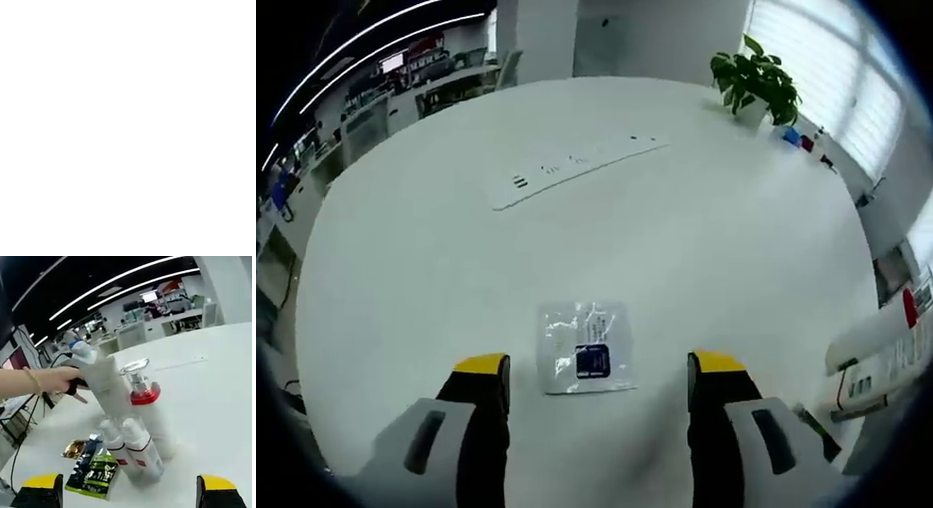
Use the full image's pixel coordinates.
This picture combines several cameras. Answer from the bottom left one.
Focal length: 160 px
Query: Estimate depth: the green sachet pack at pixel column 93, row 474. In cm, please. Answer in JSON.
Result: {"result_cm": 26.1}
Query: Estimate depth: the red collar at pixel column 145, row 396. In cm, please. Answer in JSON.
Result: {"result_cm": 19.8}
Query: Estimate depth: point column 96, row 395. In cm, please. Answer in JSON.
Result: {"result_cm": 23.2}
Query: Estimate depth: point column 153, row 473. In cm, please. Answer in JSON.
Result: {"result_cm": 20.0}
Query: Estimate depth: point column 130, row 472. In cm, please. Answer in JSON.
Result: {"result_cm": 21.8}
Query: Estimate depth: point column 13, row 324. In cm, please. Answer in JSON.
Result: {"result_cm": 52.4}
